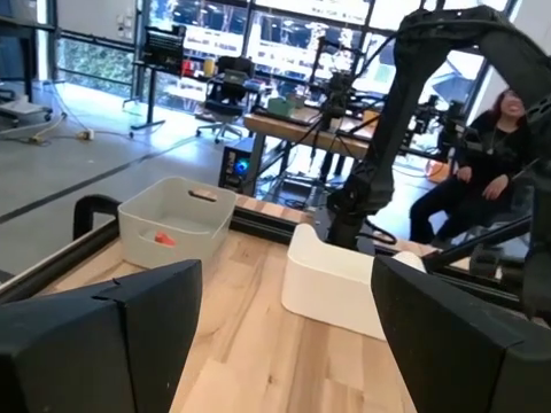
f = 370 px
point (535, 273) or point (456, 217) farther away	point (456, 217)
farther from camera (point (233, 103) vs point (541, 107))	point (233, 103)
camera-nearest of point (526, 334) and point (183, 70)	point (526, 334)
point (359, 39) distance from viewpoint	4.12 metres
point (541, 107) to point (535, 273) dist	0.19 metres
